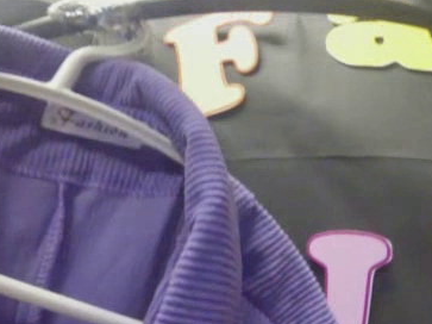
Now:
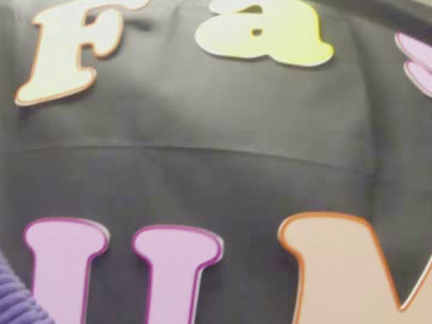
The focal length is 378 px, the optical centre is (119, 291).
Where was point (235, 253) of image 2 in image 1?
[402, 253]
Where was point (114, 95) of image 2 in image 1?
[267, 109]
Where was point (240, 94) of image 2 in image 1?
[382, 102]
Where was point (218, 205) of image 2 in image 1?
[381, 209]
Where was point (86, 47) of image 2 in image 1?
[227, 63]
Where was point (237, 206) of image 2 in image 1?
[399, 209]
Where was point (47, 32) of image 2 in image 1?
[182, 51]
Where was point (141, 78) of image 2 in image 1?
[287, 91]
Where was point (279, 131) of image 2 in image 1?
[423, 136]
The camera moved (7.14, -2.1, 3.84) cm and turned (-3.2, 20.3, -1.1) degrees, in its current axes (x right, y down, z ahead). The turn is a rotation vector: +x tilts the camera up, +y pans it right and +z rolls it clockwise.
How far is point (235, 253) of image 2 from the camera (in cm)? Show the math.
In image 1: (402, 253)
Lens distortion: too large to triangulate
Depth by eye: about 45.9 cm
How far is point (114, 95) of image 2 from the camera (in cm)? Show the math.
In image 1: (267, 109)
Lens distortion: too large to triangulate
Depth by eye: about 55.3 cm
